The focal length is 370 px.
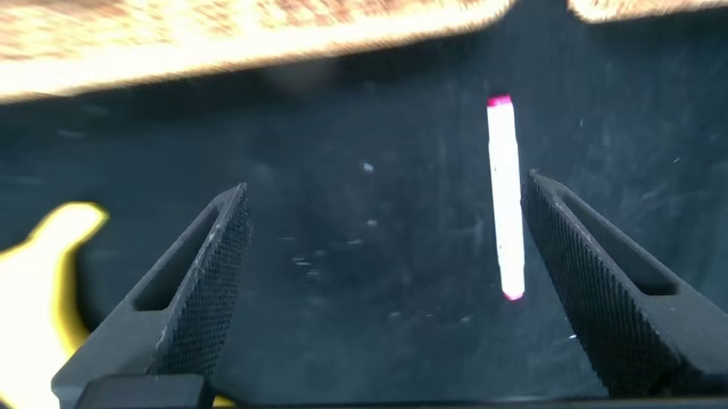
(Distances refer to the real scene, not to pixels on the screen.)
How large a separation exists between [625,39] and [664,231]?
17.8cm

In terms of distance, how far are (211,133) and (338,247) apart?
0.102 meters

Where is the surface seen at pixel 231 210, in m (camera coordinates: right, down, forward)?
(-0.036, 0.002, 0.104)

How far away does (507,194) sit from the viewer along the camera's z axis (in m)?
0.263

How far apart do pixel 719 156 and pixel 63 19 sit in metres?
0.473

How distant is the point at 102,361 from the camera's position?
63 millimetres

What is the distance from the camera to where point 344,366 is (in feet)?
0.869

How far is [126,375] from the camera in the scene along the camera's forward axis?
6.0cm

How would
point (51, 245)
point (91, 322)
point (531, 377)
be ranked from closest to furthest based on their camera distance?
1. point (51, 245)
2. point (91, 322)
3. point (531, 377)

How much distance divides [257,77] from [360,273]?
0.137 m

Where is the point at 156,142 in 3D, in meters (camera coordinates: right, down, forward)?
(-0.106, -0.032, 0.192)

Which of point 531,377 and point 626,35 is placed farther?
point 531,377

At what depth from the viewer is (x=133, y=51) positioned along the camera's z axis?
123 millimetres

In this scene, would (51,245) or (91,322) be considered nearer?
(51,245)

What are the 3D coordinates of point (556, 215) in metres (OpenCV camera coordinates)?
(0.054, 0.003, 0.099)

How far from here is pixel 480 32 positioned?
22.4 cm

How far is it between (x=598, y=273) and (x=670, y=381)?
0.024 metres

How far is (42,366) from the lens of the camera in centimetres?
18.3

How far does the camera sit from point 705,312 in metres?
0.069

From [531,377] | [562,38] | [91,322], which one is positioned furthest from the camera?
[531,377]

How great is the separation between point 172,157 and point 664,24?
0.343m

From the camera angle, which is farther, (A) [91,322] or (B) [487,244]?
(B) [487,244]

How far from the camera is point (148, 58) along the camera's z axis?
4.87 inches
